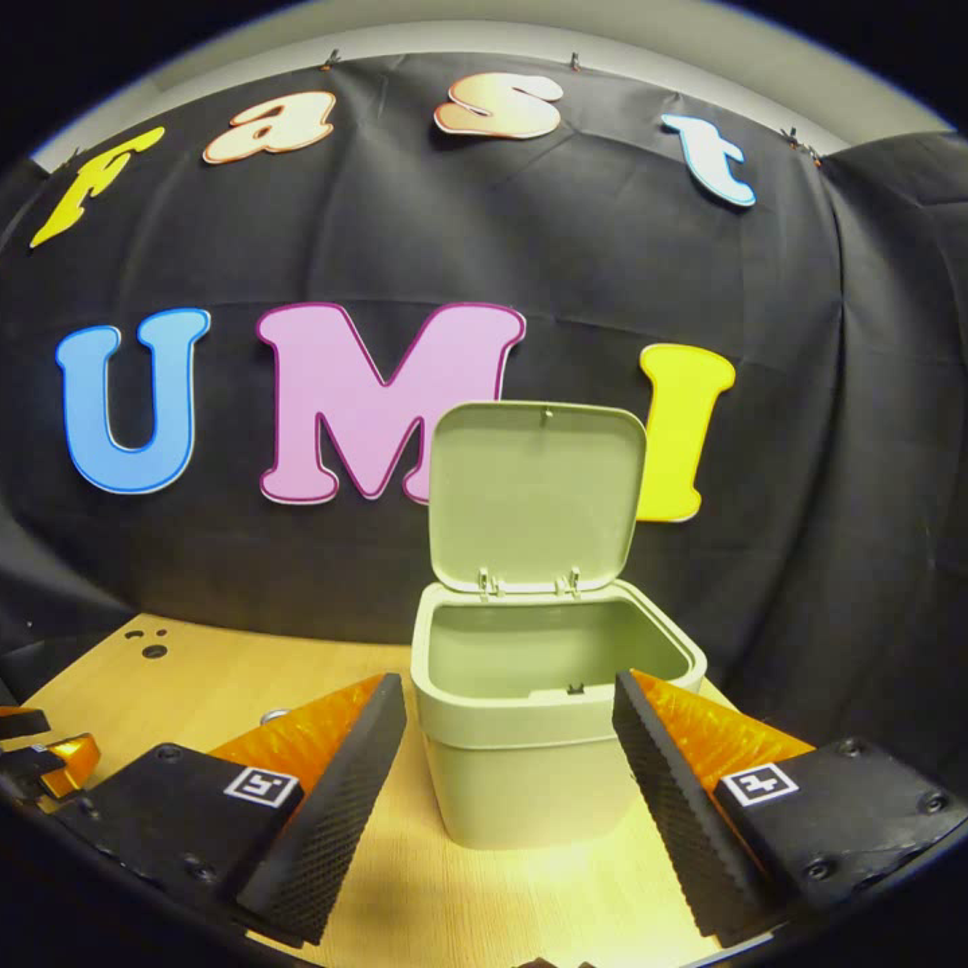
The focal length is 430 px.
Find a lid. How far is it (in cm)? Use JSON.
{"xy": [534, 461], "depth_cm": 36.5}
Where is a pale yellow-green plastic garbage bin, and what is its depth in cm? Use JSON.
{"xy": [534, 623], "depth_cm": 43.1}
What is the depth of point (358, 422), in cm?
52.7
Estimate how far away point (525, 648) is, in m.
0.44
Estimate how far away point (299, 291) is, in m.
0.45
